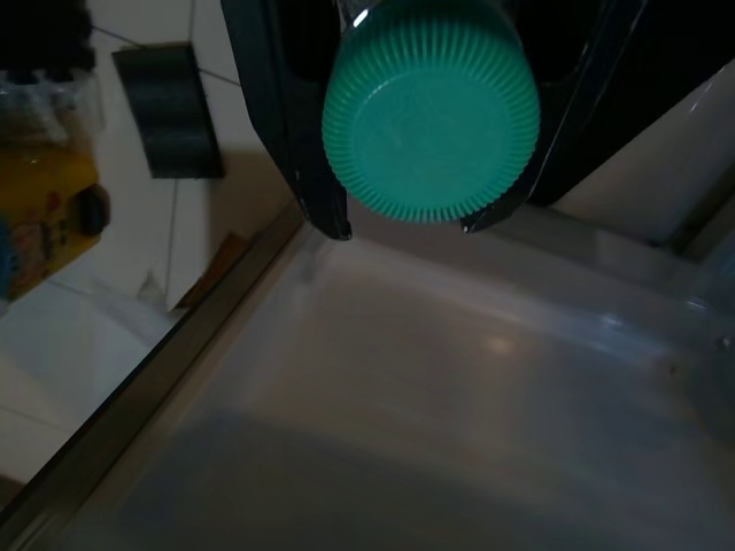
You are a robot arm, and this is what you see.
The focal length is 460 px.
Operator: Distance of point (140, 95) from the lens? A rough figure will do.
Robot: Depth: 76 centimetres.
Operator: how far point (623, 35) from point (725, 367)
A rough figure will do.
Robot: About 48 centimetres.
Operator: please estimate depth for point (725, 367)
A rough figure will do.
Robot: The camera is 42 centimetres from point (725, 367).
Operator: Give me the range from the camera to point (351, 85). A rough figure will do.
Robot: About 6 centimetres from the camera.
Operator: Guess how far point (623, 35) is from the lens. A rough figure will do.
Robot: 7 centimetres, roughly.
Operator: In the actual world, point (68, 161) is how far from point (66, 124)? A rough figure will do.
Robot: They're about 6 centimetres apart.
